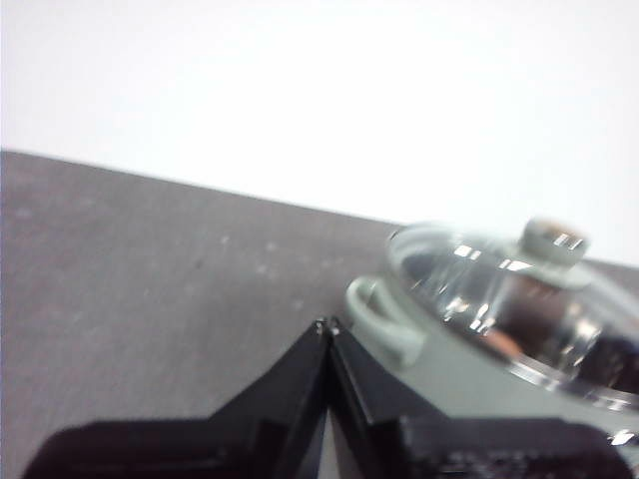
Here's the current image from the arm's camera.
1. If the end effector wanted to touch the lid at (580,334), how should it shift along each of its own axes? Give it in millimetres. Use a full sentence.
To bring the fingertips to the lid at (580,334), the gripper must move 232 millimeters to the right, 156 millimeters down and 246 millimeters forward.
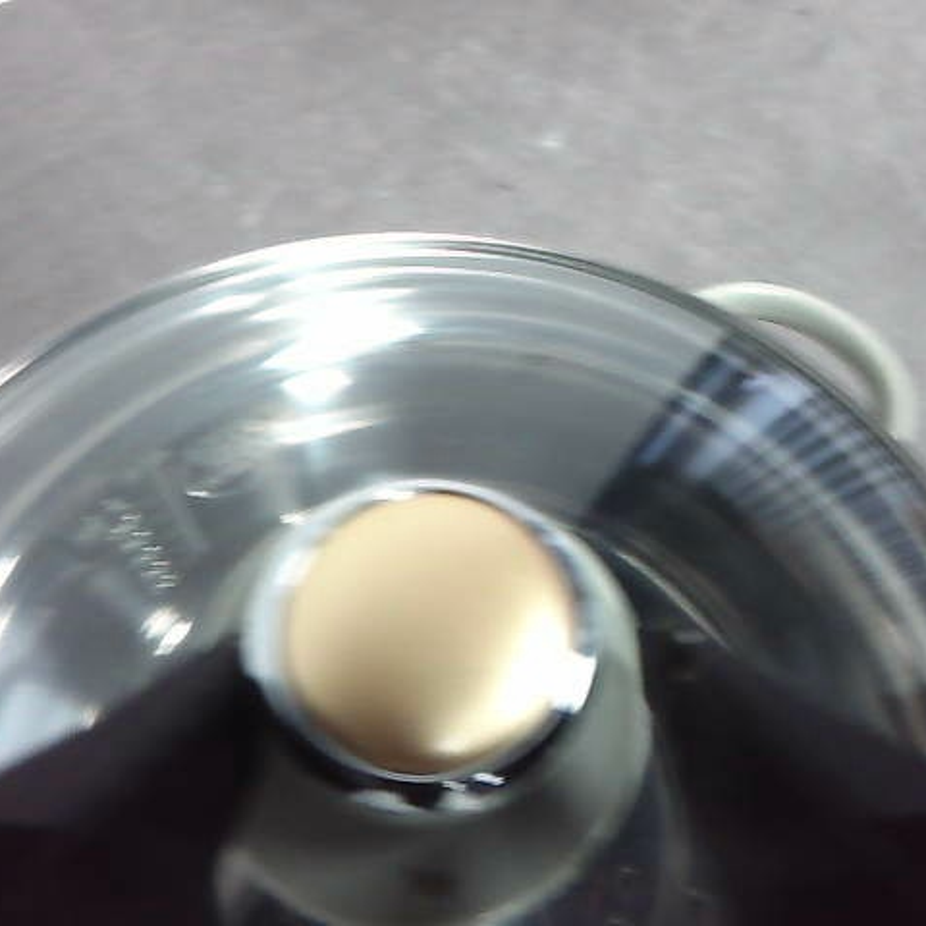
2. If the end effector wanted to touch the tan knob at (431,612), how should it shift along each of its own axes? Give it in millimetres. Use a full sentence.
To bring the fingertips to the tan knob at (431,612), the gripper must move 4 millimeters to the left, 9 millimeters up and 8 millimeters back.
